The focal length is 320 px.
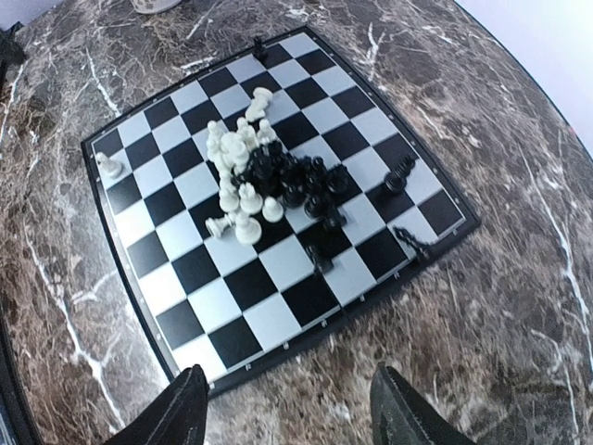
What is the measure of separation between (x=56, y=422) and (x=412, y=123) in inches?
18.09

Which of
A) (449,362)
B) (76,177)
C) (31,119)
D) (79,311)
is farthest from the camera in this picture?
(31,119)

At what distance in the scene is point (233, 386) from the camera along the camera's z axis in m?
0.209

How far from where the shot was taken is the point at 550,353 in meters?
0.211

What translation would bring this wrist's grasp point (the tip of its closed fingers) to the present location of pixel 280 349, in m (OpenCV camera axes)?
(-0.006, 0.039, 0.122)

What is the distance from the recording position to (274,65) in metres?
0.294

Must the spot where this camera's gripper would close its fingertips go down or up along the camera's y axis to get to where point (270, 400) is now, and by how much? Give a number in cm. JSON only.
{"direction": "down", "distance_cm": 8.5}

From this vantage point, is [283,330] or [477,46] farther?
[477,46]

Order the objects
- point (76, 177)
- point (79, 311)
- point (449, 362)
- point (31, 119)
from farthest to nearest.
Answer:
point (31, 119)
point (76, 177)
point (79, 311)
point (449, 362)

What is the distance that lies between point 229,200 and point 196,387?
176 mm

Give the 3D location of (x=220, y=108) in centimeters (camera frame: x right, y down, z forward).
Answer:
(-6.3, -10.7, 28.0)

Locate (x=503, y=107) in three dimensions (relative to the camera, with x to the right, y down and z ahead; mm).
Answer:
(248, -134, 291)

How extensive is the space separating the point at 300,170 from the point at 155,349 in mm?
179

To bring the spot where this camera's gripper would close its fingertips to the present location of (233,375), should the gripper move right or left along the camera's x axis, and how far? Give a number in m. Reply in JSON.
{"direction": "left", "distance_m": 0.040}

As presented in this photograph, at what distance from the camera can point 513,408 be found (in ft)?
0.657

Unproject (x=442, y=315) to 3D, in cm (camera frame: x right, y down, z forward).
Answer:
(12.6, 7.5, 23.2)

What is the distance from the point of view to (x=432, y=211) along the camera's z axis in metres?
0.241

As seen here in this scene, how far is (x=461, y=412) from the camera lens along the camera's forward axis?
20.5 cm

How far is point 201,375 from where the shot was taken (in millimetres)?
87

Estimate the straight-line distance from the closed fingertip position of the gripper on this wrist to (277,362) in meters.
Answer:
0.129

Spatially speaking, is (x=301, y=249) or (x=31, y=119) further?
(x=31, y=119)

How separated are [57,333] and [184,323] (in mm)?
147

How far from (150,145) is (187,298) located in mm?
146

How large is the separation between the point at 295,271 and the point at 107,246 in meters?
0.175

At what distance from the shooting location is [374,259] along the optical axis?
23.2 cm

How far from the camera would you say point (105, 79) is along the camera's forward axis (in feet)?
1.077

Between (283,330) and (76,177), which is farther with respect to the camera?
(76,177)
